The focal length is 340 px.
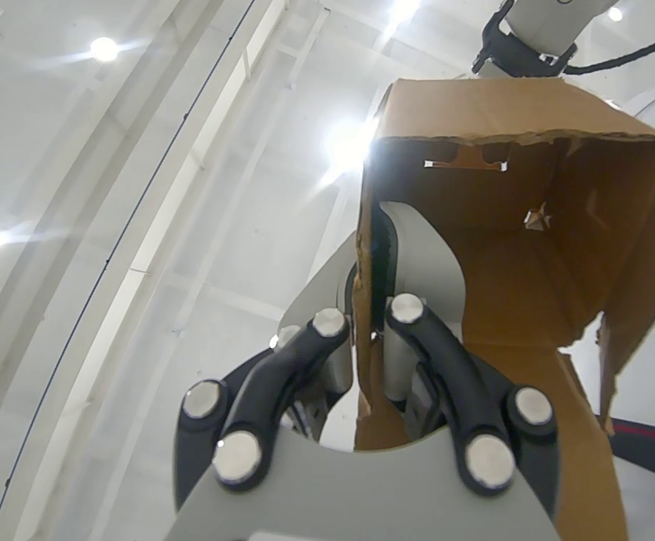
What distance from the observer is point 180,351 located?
14.021ft

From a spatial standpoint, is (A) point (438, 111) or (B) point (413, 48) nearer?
(A) point (438, 111)

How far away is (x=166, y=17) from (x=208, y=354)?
3871mm

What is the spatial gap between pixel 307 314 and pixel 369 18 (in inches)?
202.25

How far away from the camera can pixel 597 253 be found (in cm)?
11.7

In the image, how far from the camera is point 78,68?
345.0cm

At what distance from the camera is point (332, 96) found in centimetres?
406.7

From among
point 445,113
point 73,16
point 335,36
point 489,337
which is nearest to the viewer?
point 445,113

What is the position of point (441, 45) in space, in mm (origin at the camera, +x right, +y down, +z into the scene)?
(1487, -2869, 3929)

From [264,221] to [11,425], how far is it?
3585mm

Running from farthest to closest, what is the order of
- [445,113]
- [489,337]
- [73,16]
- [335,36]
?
1. [335,36]
2. [73,16]
3. [489,337]
4. [445,113]

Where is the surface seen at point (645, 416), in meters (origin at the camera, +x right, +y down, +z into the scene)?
(0.245, 0.114, 0.247)

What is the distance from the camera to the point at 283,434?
7.1 cm

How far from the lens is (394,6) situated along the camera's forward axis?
13.093 ft

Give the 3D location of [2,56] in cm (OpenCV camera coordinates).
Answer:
(-322.3, -206.8, 313.3)

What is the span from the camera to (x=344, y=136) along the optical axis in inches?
159.61

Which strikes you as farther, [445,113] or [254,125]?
[254,125]

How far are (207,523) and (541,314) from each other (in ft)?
0.485

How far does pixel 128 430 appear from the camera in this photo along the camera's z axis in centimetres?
429.4

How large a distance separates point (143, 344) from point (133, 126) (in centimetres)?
256.0

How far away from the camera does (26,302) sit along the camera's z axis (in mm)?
3882

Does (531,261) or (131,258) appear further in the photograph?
(131,258)

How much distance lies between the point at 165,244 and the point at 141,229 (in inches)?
15.31
